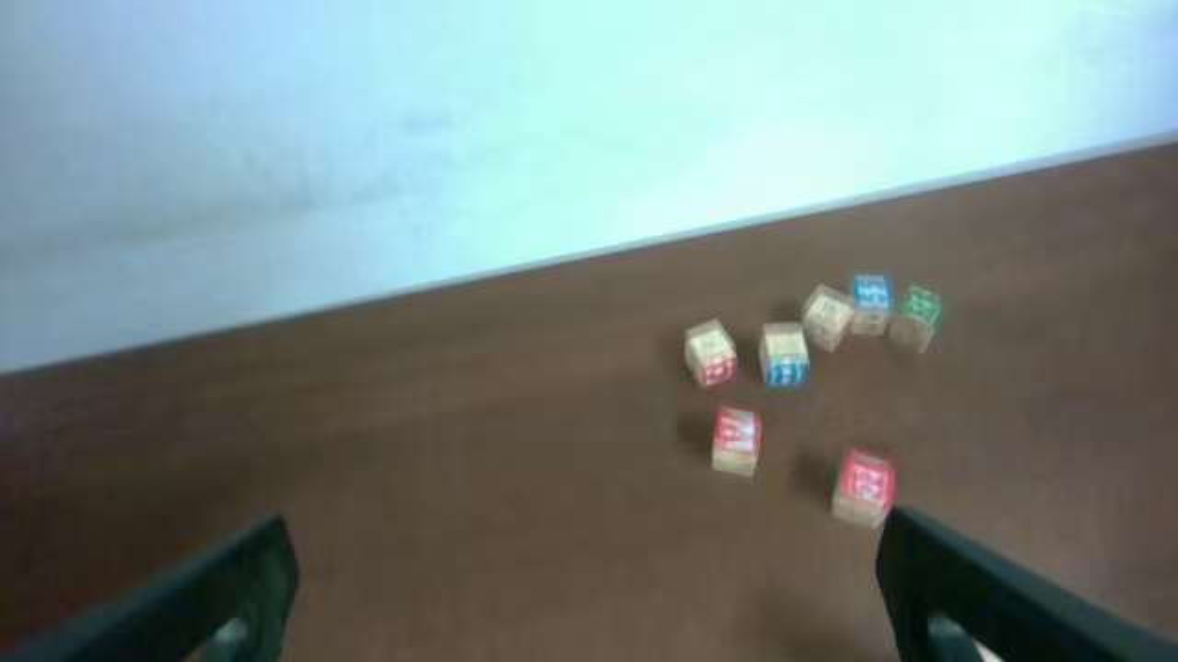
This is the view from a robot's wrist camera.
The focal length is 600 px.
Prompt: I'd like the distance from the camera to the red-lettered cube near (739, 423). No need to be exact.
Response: The camera is 43 cm from the red-lettered cube near (739, 423).

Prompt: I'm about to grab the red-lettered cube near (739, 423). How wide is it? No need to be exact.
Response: Roughly 3 cm.

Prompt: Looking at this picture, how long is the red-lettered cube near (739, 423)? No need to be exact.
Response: 4 cm or so.

